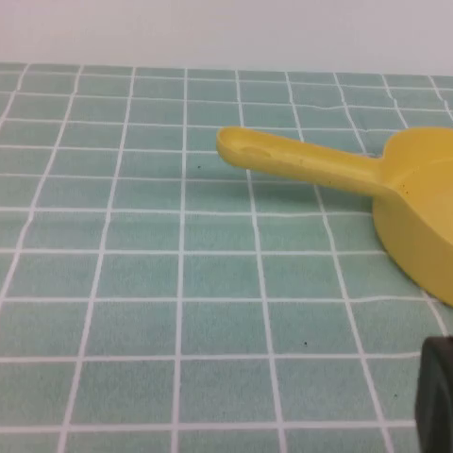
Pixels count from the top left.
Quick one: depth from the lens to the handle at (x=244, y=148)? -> Around 34 cm.
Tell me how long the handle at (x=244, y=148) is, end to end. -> I'd put the handle at (x=244, y=148) at 10 cm.
